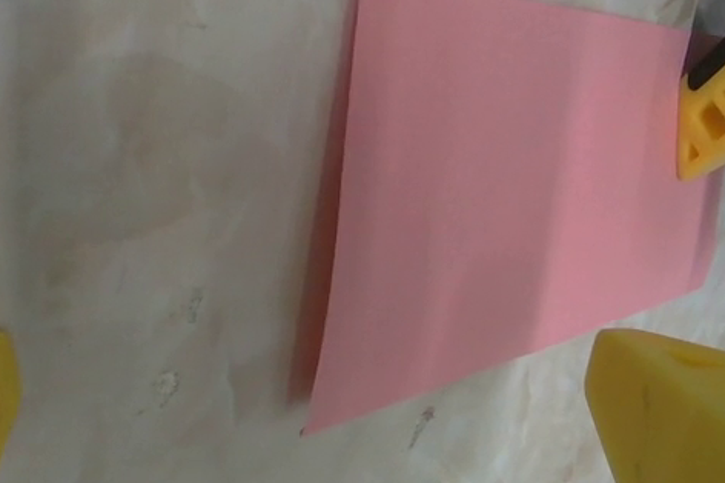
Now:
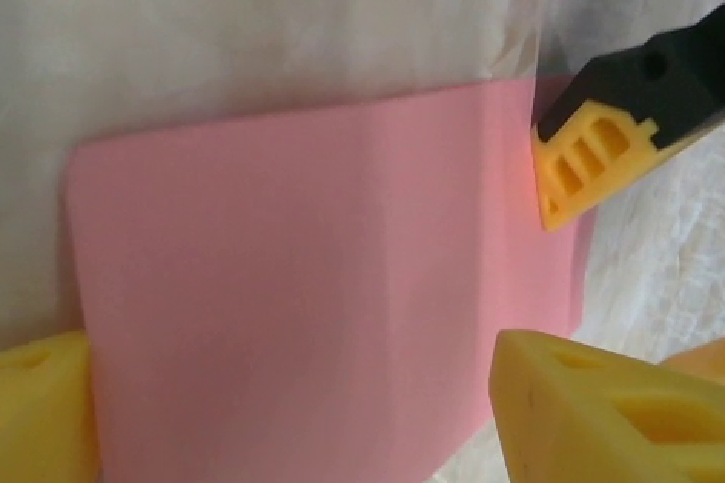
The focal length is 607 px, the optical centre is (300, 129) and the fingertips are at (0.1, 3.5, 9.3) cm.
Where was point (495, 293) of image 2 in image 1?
[623, 223]
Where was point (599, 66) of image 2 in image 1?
out of view
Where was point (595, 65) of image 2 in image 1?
out of view
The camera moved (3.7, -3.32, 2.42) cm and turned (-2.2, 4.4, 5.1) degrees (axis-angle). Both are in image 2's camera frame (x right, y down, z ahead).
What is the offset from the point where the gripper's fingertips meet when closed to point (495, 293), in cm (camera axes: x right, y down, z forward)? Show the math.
Match in image 1: (623, 223)
Lens distortion: small
Corrected for the turn = (623, 223) rotated by (2.2, -4.4, -5.1) degrees = (570, 170)
Parallax in y = 170 - 293 = -123 px
Pixels from centre = 170 - 129 = 41 px
Depth = (focal length * move down - pixels from centre * move ahead) / parallax = (607 * (-3.32) - 41 * 2.42) / (-123) = (-2015.24 - 99.22) / (-123) = -2114.46 / (-123) = 17.2 cm
Right of the camera = (x - centre x) * depth / focal length = (495 - 300) * 17.2 / 607 = 5.5 cm
Down from the camera = (y - centre y) * depth / focal length = (293 - 129) * 17.2 / 607 = 4.6 cm
From the fingertips = (right, down, depth) - fingertips = (5.5, 4.6, 17.2) - (0.1, 3.5, 9.3) = (5.4, 1.1, 7.9) cm
Between the fingers? no
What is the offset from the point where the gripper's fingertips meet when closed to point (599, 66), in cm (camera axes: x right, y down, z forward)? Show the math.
Match in image 1: out of view, so can't triangulate
Estimated depth ~ 14.0 cm
Right of the camera = (x - centre x) * depth / focal length = (599 - 300) * 14.0 / 607 = 6.9 cm
Down from the camera = (y - centre y) * depth / focal length = (66 - 129) * 14.0 / 607 = -1.5 cm
From the fingertips = (right, down, depth) - fingertips = (6.9, -1.5, 14.0) - (0.1, 3.5, 9.3) = (6.8, -5.0, 4.7) cm
Between the fingers? no
